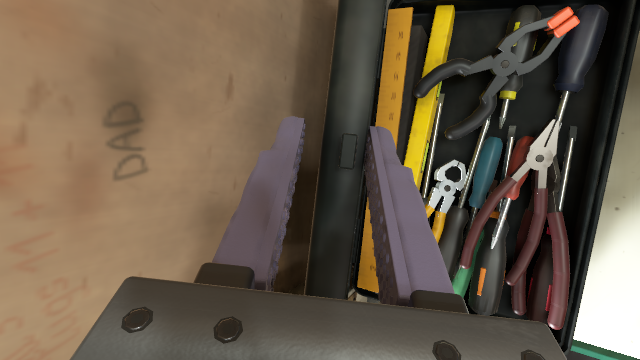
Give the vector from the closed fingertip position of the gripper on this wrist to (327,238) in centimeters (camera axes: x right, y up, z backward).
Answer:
(-0.4, -5.0, 0.3)

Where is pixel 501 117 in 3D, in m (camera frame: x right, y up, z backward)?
(0.173, 0.059, -0.317)

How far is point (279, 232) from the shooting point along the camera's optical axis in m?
0.095

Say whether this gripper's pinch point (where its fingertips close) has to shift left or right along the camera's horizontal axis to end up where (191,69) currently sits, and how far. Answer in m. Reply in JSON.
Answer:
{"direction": "left", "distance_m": 0.090}

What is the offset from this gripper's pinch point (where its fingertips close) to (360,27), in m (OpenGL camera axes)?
(0.011, 0.048, 0.014)

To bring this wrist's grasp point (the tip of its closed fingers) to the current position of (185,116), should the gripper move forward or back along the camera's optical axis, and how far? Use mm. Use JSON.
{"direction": "forward", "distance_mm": 49}

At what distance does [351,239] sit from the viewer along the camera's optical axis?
16.2 cm

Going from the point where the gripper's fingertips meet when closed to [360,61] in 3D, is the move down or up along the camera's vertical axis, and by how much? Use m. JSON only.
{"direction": "up", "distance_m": 0.033}

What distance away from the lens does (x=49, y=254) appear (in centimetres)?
15.9

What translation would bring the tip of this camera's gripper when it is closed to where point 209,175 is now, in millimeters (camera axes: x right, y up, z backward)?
(-88, -18, -76)

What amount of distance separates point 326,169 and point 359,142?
2.0 cm

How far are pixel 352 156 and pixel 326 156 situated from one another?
16mm

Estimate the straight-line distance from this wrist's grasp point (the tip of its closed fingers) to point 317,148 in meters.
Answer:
0.219

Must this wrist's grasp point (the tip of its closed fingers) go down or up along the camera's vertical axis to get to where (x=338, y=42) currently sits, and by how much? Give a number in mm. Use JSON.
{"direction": "up", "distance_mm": 43}

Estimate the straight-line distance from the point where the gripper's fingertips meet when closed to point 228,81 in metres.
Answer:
0.119

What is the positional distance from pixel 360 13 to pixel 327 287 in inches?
5.16

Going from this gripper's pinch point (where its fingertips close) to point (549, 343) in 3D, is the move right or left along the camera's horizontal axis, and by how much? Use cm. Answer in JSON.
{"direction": "right", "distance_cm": 3.4}

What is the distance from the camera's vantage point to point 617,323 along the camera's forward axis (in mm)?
357

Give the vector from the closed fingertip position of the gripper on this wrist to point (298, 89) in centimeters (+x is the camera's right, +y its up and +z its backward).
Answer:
(-2.9, 6.8, -16.3)

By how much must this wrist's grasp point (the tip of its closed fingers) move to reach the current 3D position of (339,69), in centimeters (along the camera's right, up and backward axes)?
(0.2, 3.0, 1.1)
